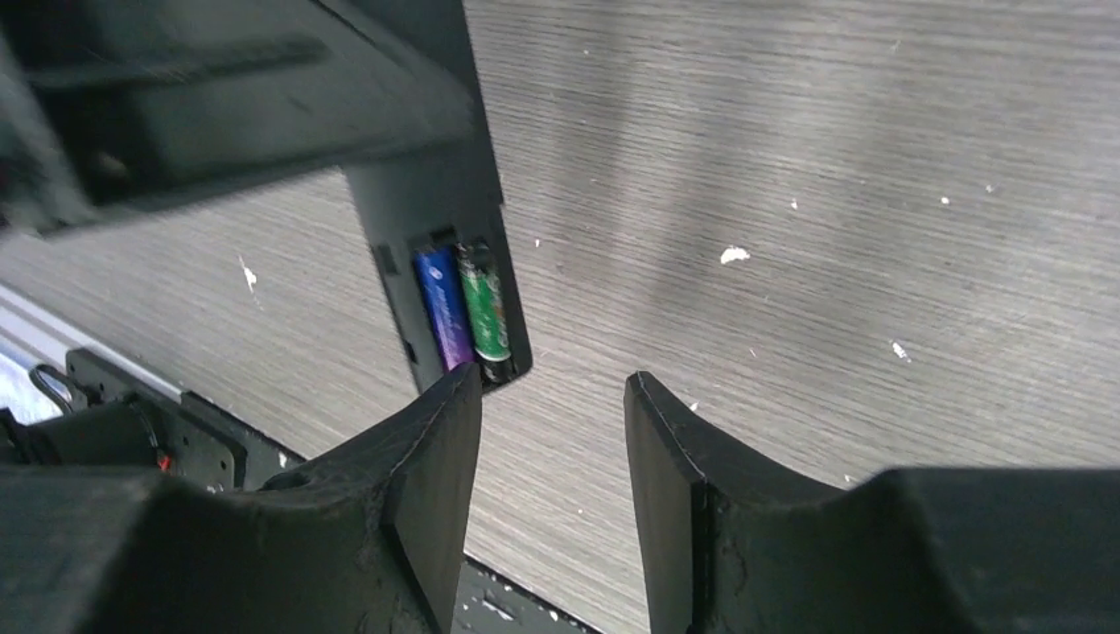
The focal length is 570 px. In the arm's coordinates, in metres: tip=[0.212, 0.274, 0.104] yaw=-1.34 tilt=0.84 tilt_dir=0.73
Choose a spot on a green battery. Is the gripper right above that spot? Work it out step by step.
Green battery: at (476, 260)
Where the gripper would land: (664, 327)
Error right in the image ≈ -0.027 m
Error up in the image ≈ 0.031 m
Image right, in the arm's axes = (cos(yaw), sin(yaw)) = (cos(-1.34), sin(-1.34)) = (0.229, -0.973)
Image up, in the arm's axes = (-sin(yaw), cos(yaw)) = (0.973, 0.229)
Move = error right · image right + error up · image up = -0.027 · (0.229, -0.973) + 0.031 · (0.973, 0.229) = (0.024, 0.033) m
New position = tip + move = (0.212, 0.274) + (0.024, 0.033) = (0.236, 0.307) m
Length of the move = √(0.024² + 0.033²) = 0.041 m
Lined up (within 0.02 m)? 0.041 ≥ 0.02, so no
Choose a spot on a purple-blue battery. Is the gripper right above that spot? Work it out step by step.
Purple-blue battery: at (437, 267)
Where the gripper would land: (664, 327)
Error right in the image ≈ -0.032 m
Error up in the image ≈ 0.029 m
Image right, in the arm's axes = (cos(yaw), sin(yaw)) = (cos(-1.34), sin(-1.34)) = (0.229, -0.973)
Image up, in the arm's axes = (-sin(yaw), cos(yaw)) = (0.973, 0.229)
Move = error right · image right + error up · image up = -0.032 · (0.229, -0.973) + 0.029 · (0.973, 0.229) = (0.021, 0.038) m
New position = tip + move = (0.212, 0.274) + (0.021, 0.038) = (0.233, 0.312) m
Length of the move = √(0.021² + 0.038²) = 0.043 m
Lined up (within 0.02 m)? 0.043 ≥ 0.02, so no
